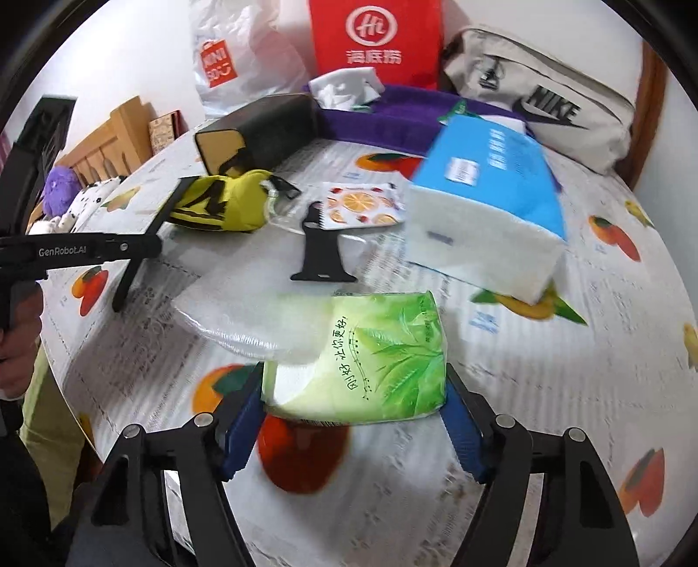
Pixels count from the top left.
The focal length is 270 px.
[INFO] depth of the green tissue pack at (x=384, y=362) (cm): 10
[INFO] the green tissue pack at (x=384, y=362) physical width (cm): 7
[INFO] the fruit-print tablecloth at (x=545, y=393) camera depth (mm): 108
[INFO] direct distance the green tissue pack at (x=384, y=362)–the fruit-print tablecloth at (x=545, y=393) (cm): 9
